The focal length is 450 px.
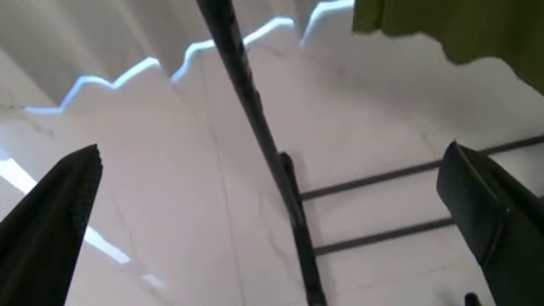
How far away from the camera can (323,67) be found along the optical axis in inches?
52.27

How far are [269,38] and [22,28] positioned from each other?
0.709 m

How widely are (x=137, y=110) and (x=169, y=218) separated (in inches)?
15.35

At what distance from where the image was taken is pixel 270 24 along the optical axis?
4.592 ft

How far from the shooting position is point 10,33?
46.18 inches

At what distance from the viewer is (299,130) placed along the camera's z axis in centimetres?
123.8

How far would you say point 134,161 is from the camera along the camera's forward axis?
1.276m

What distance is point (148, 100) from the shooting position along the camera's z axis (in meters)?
1.375

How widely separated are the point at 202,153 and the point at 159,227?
24.1 centimetres

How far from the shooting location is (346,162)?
45.90 inches

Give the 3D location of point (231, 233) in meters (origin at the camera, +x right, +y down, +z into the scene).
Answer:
(-0.102, 0.202, 1.121)

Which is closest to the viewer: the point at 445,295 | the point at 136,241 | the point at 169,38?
the point at 445,295

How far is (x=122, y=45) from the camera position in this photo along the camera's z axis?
1336 mm

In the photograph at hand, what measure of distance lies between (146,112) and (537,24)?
1.044 meters

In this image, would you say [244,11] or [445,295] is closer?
[445,295]

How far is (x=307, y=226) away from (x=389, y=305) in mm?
253

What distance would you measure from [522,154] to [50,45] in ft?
4.213

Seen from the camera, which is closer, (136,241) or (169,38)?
(136,241)

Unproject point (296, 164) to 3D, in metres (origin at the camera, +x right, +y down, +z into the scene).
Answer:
(0.064, 0.030, 1.188)

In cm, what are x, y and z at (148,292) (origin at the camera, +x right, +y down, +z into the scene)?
(-30.3, 34.5, 107.3)

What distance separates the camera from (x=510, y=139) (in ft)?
3.684

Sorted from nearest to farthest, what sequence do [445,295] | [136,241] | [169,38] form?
[445,295] < [136,241] < [169,38]
